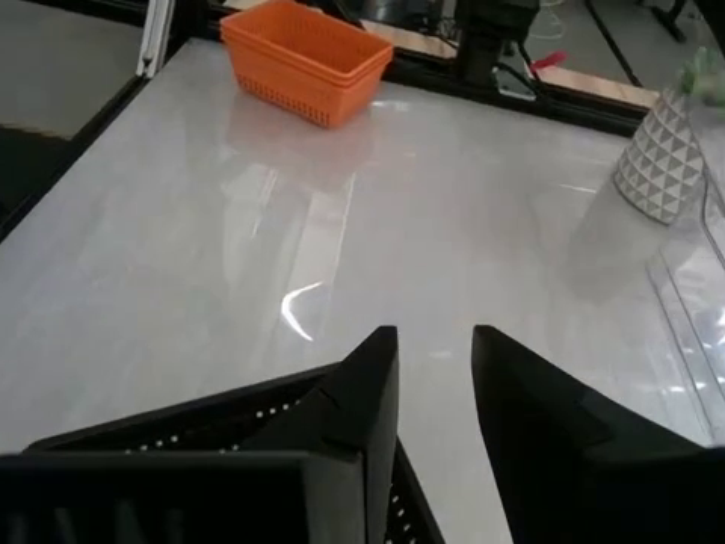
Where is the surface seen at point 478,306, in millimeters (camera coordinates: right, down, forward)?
(93, 27, 387)

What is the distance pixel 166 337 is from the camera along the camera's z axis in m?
0.330

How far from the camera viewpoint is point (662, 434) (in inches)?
2.32

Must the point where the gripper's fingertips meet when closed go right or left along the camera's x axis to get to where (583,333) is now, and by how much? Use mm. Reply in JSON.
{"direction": "right", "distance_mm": 159}

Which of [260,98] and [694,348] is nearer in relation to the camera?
[694,348]

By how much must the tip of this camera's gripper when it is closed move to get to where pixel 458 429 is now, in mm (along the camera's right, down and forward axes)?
(43, 84, 204)

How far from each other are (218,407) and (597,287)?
33.3 centimetres

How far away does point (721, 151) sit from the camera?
1.426 feet

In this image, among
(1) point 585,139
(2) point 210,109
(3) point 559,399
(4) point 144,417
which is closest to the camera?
(3) point 559,399

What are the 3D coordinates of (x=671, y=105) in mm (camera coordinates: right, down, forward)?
(306, -165, 460)

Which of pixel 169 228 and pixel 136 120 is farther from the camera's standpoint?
pixel 136 120

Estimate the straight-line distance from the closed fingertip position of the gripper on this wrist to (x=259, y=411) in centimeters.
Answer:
16.8

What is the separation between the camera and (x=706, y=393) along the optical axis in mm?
358

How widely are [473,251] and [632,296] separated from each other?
147mm

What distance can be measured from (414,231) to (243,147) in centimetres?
18.7

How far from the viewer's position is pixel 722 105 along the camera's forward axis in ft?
1.372

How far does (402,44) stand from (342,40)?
0.154m

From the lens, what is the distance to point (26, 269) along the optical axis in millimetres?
350

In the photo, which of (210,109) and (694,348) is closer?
(694,348)

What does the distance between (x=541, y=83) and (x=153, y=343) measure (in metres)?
0.579

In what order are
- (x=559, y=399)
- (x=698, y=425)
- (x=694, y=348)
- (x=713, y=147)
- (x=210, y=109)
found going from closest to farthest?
1. (x=559, y=399)
2. (x=698, y=425)
3. (x=694, y=348)
4. (x=713, y=147)
5. (x=210, y=109)

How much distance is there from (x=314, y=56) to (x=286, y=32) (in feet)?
0.137

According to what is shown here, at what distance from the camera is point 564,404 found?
0.222ft

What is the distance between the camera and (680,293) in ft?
1.416

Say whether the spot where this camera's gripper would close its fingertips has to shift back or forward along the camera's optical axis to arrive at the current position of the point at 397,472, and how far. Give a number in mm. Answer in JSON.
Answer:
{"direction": "forward", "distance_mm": 125}

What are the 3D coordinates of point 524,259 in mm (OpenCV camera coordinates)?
(147, -12, 434)

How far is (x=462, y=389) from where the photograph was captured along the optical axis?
13.15 inches
